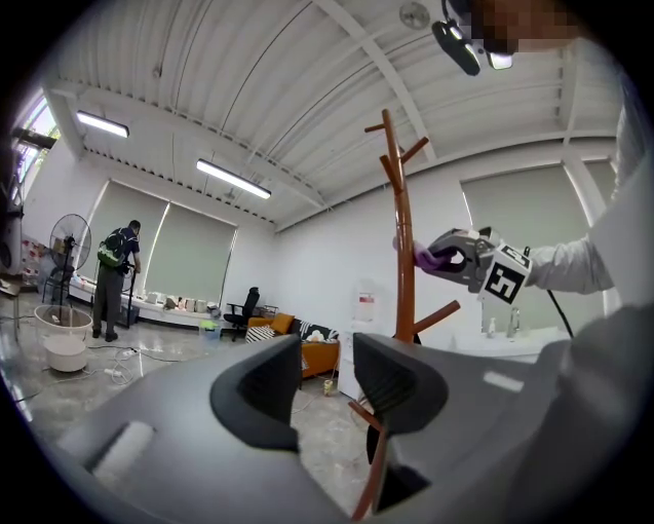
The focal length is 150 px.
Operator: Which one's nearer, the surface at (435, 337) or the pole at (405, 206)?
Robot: The nearer one is the pole at (405, 206).
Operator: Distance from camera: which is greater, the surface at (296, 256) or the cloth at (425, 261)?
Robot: The more distant is the surface at (296, 256).
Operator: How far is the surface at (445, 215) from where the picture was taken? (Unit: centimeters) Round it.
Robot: About 141 cm from the camera.
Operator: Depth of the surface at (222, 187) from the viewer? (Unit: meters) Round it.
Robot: It's roughly 2.51 m from the lens.
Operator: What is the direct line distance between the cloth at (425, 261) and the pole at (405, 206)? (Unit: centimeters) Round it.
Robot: approx 12 cm
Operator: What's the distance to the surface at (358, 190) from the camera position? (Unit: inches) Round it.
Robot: 84 in.
